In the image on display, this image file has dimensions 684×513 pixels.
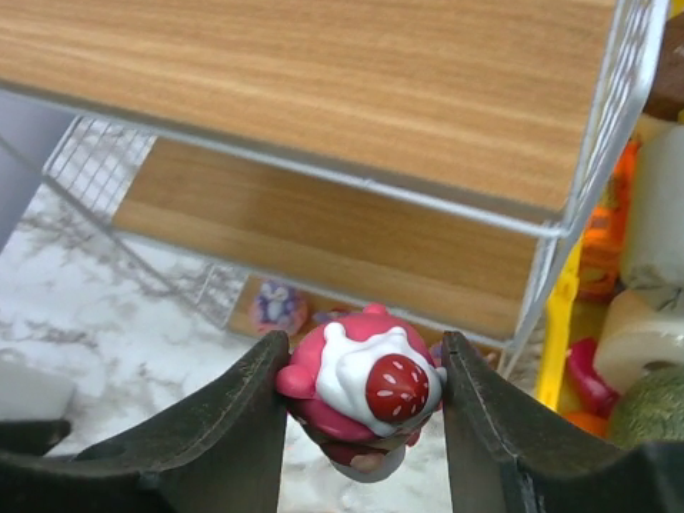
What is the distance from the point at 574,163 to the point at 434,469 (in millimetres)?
427

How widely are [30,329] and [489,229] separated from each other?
571 millimetres

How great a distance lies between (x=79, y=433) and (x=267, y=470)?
23.06 inches

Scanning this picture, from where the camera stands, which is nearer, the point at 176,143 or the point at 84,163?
the point at 176,143

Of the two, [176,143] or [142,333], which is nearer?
[176,143]

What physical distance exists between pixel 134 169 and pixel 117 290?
16.7 cm

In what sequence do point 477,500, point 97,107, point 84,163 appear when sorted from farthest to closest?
point 84,163 > point 97,107 > point 477,500

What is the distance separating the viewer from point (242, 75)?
0.223 m

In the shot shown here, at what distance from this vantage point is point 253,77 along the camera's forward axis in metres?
0.221

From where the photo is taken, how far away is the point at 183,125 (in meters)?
0.220

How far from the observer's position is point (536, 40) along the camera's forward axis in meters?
0.207

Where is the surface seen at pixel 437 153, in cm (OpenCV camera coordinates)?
(3.3, -3.6, 19.3)

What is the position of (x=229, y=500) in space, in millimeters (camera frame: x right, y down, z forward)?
(-18, 39, 90)

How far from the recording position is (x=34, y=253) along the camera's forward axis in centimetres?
72.3

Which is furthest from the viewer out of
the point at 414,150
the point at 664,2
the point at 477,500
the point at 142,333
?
the point at 142,333

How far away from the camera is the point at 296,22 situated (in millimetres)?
230

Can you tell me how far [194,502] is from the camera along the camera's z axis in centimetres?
7.5

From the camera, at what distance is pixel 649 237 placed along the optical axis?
0.381m

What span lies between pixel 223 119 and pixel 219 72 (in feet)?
0.077

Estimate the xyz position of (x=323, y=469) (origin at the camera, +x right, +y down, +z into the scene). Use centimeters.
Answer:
(-1.8, 21.2, 55.6)

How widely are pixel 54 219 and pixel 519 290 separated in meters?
0.623

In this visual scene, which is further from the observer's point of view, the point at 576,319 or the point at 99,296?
the point at 99,296

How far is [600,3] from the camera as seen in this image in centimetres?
20.9
